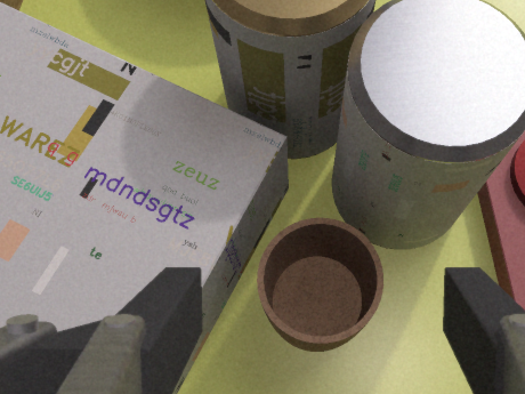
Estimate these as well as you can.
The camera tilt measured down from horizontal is 71 deg.
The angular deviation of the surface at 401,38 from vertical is 90 deg.
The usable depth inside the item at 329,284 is 2 inches.
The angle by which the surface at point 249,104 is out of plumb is 0 deg.
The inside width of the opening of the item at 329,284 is 2 inches.
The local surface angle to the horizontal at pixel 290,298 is 0 deg.
